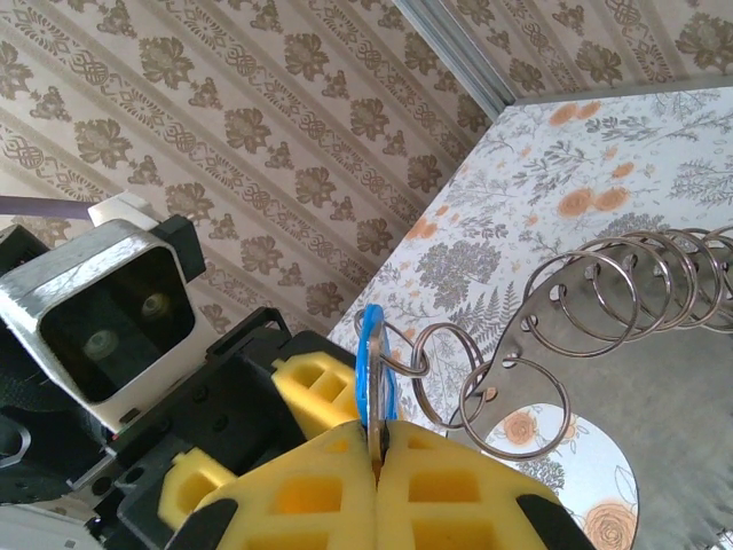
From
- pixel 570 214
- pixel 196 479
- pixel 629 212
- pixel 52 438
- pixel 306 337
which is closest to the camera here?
pixel 196 479

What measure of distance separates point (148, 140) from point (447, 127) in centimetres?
47.9

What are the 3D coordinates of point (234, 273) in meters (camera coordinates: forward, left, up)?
(0.723, 0.219, 0.002)

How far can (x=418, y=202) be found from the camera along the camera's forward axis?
80.2cm

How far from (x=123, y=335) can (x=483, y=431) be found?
0.351 metres

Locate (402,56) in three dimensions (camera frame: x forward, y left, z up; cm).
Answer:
(72.0, -5.3, 35.3)

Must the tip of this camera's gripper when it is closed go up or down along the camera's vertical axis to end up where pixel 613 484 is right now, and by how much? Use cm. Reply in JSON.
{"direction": "down", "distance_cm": 11.0}

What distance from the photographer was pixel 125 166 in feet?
2.062

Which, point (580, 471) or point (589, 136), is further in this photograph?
point (589, 136)

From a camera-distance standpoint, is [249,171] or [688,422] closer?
[688,422]

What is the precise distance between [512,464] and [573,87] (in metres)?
0.546

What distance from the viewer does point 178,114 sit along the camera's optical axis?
0.633 metres

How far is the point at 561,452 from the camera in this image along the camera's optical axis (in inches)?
13.64

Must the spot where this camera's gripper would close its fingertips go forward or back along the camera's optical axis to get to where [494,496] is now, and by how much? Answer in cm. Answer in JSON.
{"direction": "back", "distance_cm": 3.0}

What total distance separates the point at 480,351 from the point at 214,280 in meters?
0.447

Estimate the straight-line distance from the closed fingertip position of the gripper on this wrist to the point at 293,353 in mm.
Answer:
81

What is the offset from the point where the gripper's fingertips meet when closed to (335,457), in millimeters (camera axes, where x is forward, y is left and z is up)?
(-19, 7, 5)

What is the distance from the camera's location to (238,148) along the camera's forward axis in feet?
2.211

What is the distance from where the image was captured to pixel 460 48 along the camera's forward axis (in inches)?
28.50

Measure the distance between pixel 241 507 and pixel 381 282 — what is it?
0.650 metres

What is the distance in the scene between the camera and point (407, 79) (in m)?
0.734

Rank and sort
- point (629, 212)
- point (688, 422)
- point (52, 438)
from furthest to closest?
point (629, 212)
point (688, 422)
point (52, 438)

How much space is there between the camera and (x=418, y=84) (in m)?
0.742

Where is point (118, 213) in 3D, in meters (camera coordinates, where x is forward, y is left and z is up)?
(0.140, 0.079, 0.019)

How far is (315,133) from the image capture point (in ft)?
2.320

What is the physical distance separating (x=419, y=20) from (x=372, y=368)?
29.57 inches
